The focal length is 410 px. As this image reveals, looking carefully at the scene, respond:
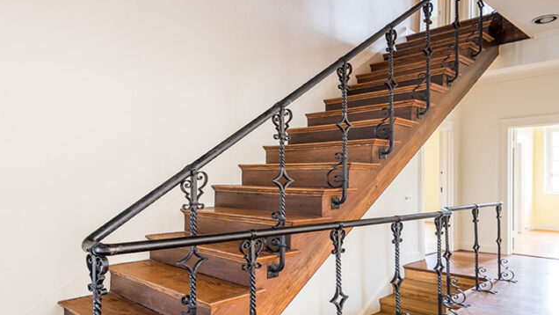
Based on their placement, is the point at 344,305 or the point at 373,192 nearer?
the point at 373,192

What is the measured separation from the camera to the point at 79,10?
2722mm

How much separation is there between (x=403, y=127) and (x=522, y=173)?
688cm

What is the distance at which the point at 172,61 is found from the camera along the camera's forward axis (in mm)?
3196

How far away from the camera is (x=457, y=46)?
146 inches

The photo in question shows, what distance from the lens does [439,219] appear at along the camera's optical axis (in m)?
3.18

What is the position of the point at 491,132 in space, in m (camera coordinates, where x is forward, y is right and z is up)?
(6.54, 3.22, 0.36)

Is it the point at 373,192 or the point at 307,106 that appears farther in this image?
the point at 307,106

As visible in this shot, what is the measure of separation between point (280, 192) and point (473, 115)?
551 cm

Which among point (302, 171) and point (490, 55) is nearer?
point (302, 171)

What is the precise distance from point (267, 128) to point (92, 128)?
5.25 ft

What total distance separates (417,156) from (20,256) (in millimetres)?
4959

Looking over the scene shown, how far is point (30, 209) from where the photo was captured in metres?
2.44

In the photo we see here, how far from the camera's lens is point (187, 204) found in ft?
10.1

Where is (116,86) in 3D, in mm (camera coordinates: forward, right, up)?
(2856, -1136, 486)

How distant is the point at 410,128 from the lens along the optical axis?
10.4 ft

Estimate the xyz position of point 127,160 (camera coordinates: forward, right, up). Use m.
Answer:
(2.87, -1.07, -0.03)

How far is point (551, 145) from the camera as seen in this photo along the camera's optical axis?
9145 mm

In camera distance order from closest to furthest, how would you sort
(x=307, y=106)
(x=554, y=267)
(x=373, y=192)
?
(x=373, y=192) → (x=307, y=106) → (x=554, y=267)

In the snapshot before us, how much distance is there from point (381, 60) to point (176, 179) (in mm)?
3760

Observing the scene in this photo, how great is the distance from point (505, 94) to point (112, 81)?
581 centimetres

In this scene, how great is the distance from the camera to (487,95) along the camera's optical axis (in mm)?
6629

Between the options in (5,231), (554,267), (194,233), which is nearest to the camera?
(194,233)
